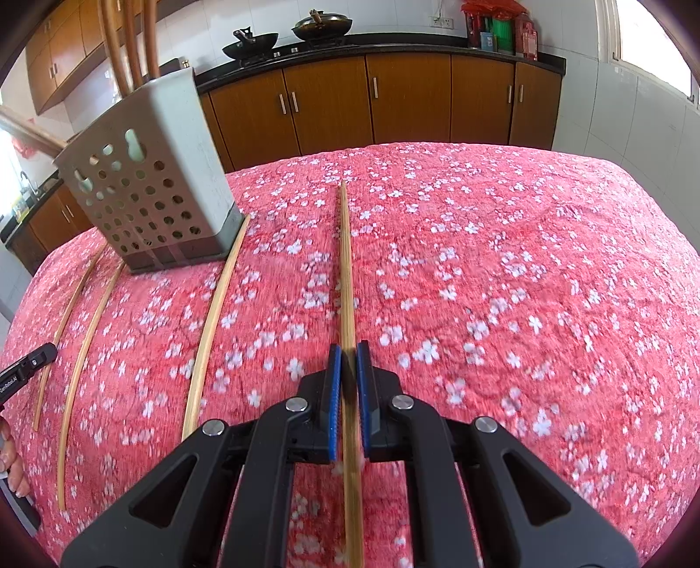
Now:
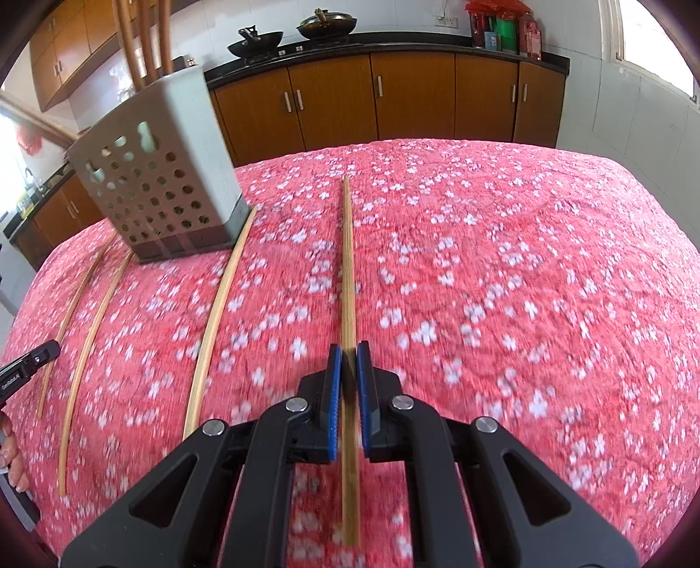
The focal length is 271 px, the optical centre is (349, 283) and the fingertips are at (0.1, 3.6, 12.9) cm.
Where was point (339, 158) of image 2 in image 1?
[335, 163]
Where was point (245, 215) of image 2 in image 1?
[238, 224]
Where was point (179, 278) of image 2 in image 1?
[171, 291]
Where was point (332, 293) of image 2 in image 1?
[329, 309]
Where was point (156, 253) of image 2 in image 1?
[148, 263]
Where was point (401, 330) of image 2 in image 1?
[402, 348]
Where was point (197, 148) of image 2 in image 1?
[185, 155]
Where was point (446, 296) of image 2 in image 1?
[449, 311]
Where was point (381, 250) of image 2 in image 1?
[380, 262]
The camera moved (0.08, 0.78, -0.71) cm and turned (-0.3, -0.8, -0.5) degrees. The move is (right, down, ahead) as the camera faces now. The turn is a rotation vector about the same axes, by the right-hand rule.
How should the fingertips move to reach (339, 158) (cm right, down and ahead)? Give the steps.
In image 1: (335, 163)
Lens distortion: small
Without the rotation = (335, 163) rotated by (0.3, 0.8, 0.5) degrees = (340, 161)
Shift in y = 161 - 158 = 3 px, too small to triangulate
Depth ≈ 27.8 cm
Right of the camera ≈ -1.1 cm
Down from the camera ≈ -14.0 cm
Offset = (right, down, depth) - fingertips = (-1.1, -14.0, 27.8) - (0.1, 3.6, 12.9) = (-1.2, -17.6, 14.9) cm
Is that point where the fingertips would close? no
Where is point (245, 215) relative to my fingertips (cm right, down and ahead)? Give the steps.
In image 1: (238, 224)
Lens distortion: small
Without the rotation = (238, 224) rotated by (0.3, 0.8, 0.5) degrees = (243, 222)
Shift in y = 222 - 215 = 7 px, too small to triangulate
Depth ≈ 21.5 cm
Right of the camera ≈ -8.9 cm
Down from the camera ≈ -5.9 cm
Offset = (right, down, depth) - fingertips = (-8.9, -5.9, 21.5) - (0.1, 3.6, 12.9) = (-9.0, -9.5, 8.6) cm
Is that point where the fingertips would close? no
